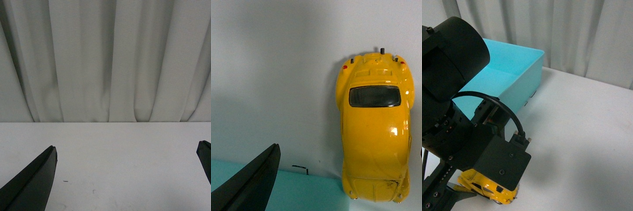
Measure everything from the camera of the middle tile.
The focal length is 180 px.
How far back from the lens is the toy at (376, 132)? 8.2 cm
The toy at (376, 132) — how long is it? 8.3 cm
how wide would u say the toy at (376, 132) is 3.4 cm
